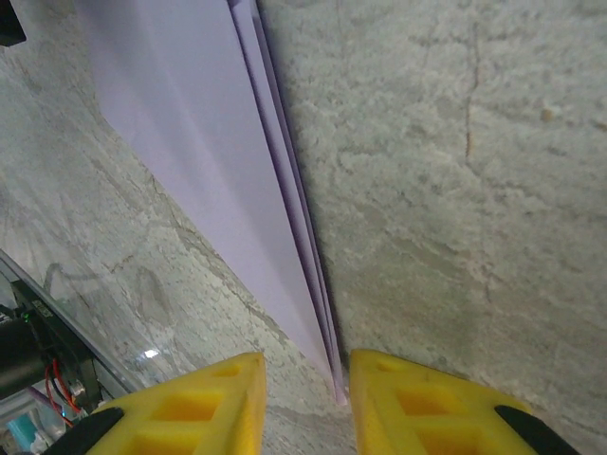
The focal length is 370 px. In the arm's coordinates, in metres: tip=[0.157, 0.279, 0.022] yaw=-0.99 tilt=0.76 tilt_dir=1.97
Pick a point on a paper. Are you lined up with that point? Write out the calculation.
Paper: pixel (174, 76)
Spot straight below the gripper: (324, 356)
Gap right in the image ≈ -0.057 m
Gap up in the image ≈ 0.072 m
Image right, in the arm's axes = (cos(yaw), sin(yaw)) = (cos(-0.99), sin(-0.99)) = (0.549, -0.836)
Image up, in the arm's axes = (-sin(yaw), cos(yaw)) = (0.836, 0.549)
Move = gap right × image right + gap up × image up = -0.057 × (0.549, -0.836) + 0.072 × (0.836, 0.549) = (0.029, 0.087) m
Goal = tip + move = (0.157, 0.279) + (0.029, 0.087) = (0.186, 0.366) m
Distance to move = √(0.029² + 0.087²) = 0.092 m
Lined up (within 0.02 m)? 0.092 ≥ 0.02, so no
